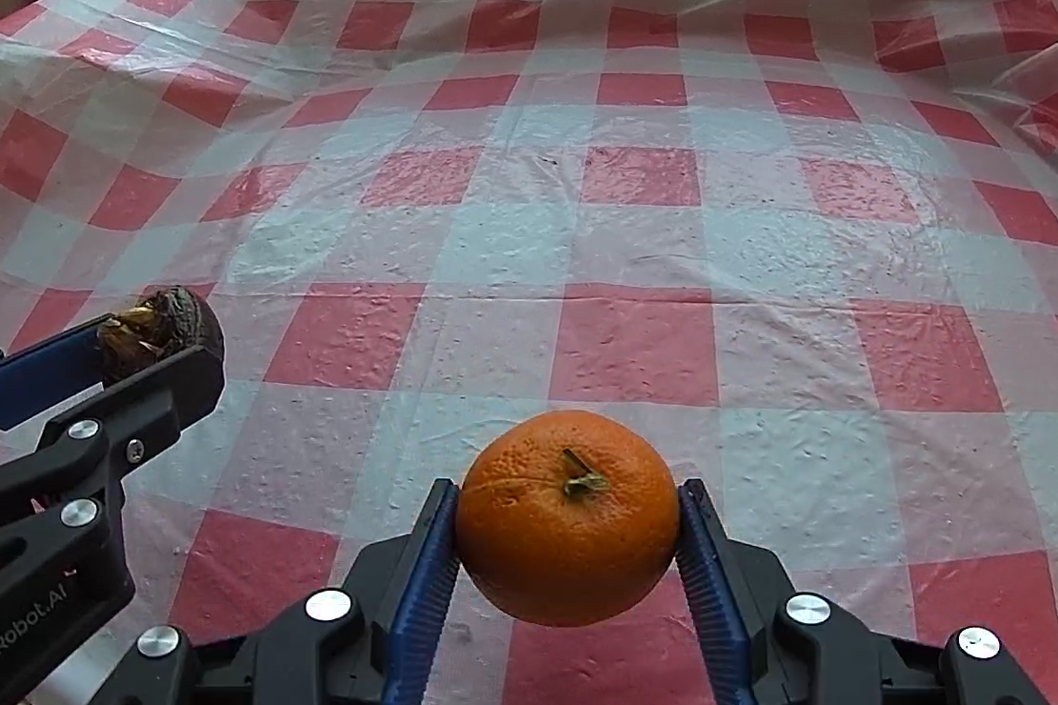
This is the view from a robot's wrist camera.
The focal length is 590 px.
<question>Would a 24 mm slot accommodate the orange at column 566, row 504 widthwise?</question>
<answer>no</answer>
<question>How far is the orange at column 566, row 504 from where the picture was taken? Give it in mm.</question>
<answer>99 mm</answer>
